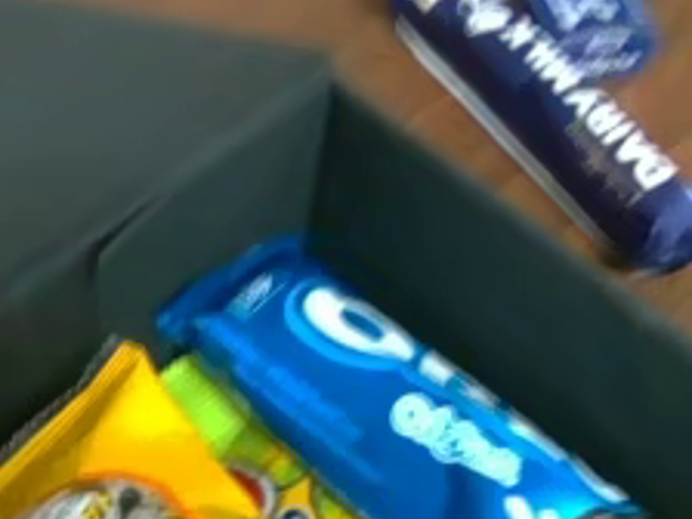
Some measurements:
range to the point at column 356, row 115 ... 9.5 inches
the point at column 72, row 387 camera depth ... 8.7 inches
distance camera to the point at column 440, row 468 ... 9.1 inches
